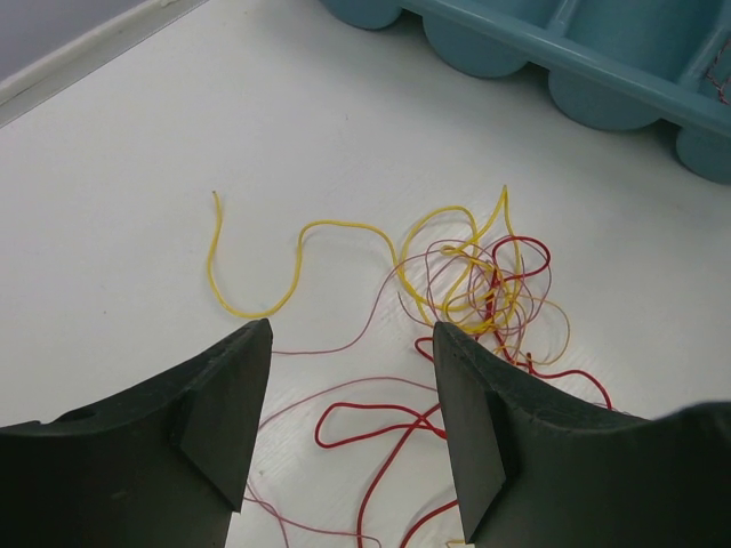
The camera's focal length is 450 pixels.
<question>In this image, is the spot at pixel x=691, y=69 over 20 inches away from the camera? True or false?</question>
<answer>false</answer>
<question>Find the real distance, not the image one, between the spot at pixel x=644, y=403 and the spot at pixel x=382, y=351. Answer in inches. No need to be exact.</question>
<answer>8 inches</answer>
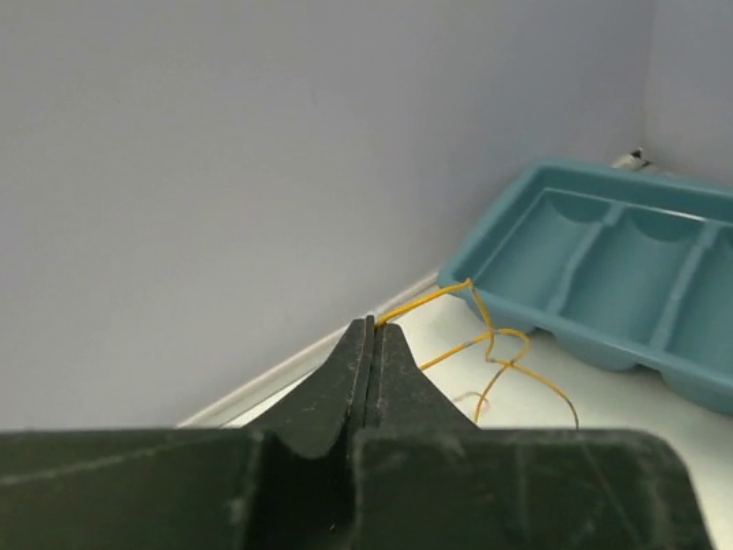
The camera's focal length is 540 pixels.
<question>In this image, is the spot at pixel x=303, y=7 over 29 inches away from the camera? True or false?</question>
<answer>false</answer>
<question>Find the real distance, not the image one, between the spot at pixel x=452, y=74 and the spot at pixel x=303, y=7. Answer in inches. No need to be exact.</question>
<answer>8 inches</answer>
